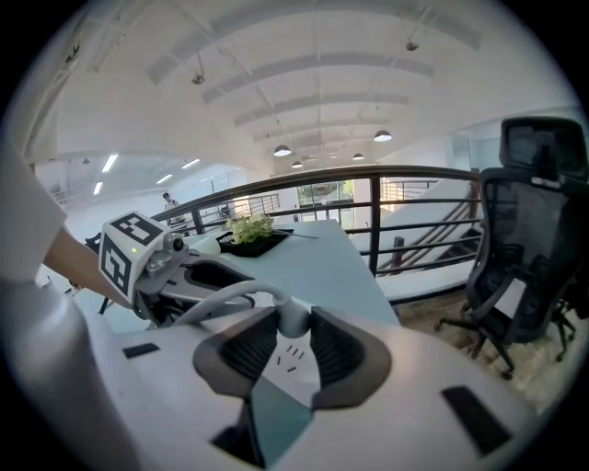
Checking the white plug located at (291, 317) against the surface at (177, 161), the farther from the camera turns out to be the surface at (177, 161).
